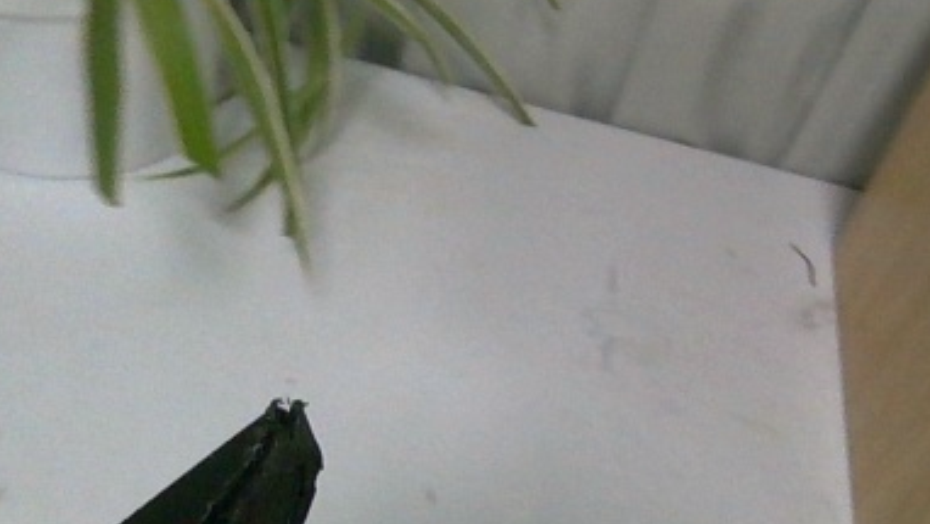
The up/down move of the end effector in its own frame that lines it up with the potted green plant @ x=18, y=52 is 0.085 m down.
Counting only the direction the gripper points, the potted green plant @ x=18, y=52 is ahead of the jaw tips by 0.333 m.
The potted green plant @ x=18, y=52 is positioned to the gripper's left.
